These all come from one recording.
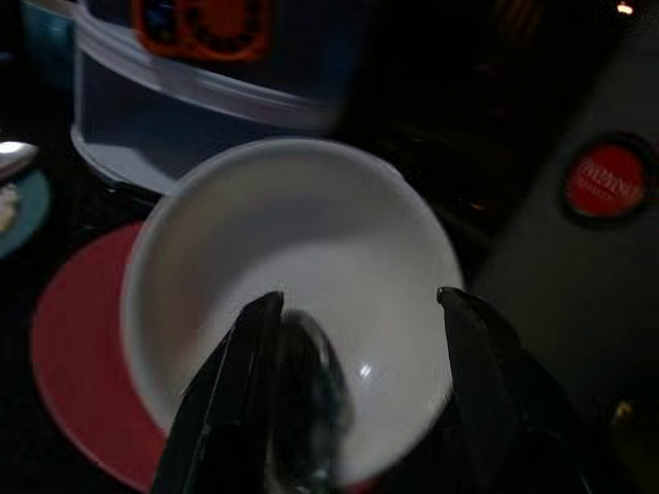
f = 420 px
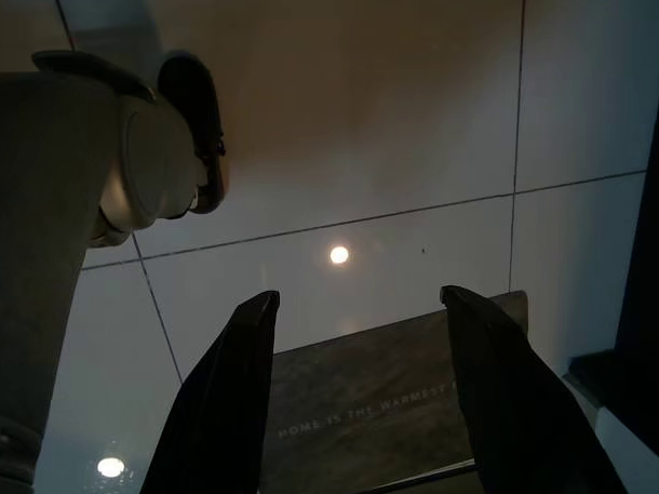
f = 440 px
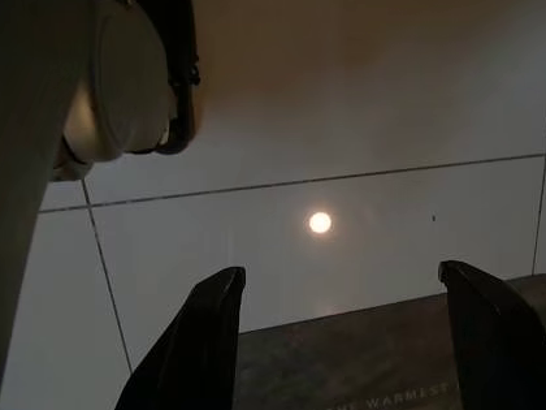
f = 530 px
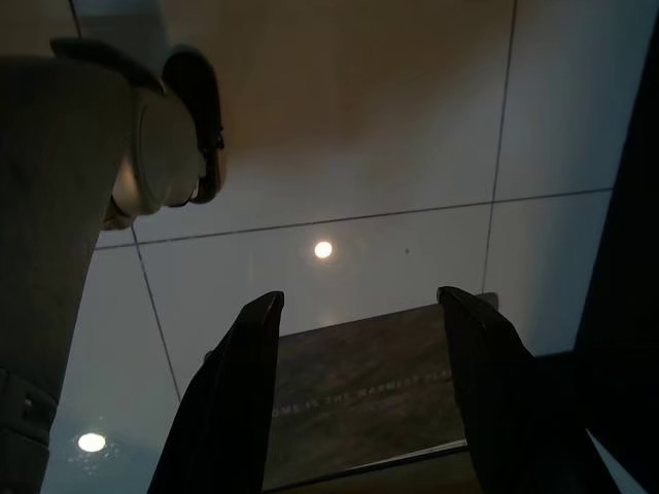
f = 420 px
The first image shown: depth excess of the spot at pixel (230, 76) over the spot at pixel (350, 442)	135 millimeters
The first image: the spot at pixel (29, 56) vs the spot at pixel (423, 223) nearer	the spot at pixel (423, 223)
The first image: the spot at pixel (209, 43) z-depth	243 millimeters
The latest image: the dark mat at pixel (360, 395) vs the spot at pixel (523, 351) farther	the dark mat at pixel (360, 395)
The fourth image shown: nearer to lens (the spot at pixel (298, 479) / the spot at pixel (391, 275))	the spot at pixel (391, 275)
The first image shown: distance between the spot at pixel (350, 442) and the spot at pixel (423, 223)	72 millimeters
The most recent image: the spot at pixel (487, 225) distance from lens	689 millimeters
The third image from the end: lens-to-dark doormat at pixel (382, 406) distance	771 millimeters
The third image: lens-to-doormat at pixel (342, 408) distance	748 millimeters
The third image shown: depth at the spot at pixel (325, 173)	625 millimeters
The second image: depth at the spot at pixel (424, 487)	846 millimeters
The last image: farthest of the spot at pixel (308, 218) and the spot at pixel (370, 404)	the spot at pixel (370, 404)
